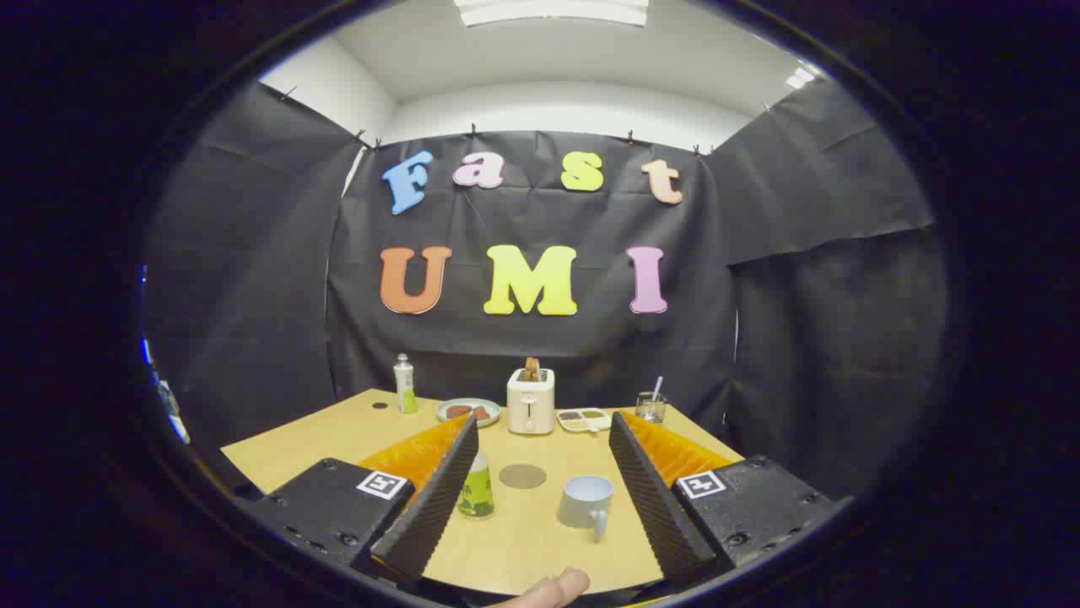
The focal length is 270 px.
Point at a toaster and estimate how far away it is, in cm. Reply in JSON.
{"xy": [531, 402], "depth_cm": 64.8}
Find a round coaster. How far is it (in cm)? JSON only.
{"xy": [521, 476], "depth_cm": 43.1}
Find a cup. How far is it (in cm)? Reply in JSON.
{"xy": [587, 500], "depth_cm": 26.9}
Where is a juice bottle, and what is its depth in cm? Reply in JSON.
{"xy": [476, 490], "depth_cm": 26.5}
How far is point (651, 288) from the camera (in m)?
1.02
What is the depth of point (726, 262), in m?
1.01
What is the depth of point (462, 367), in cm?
95.9
